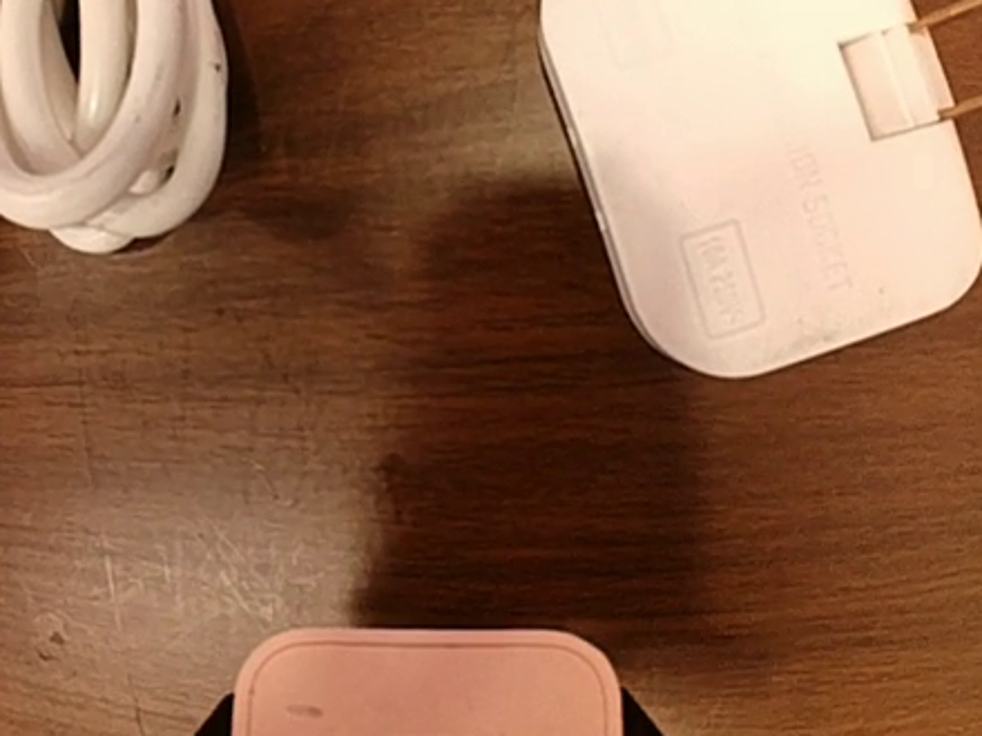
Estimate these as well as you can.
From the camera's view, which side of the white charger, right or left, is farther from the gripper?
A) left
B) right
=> B
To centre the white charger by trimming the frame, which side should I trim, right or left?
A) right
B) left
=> B
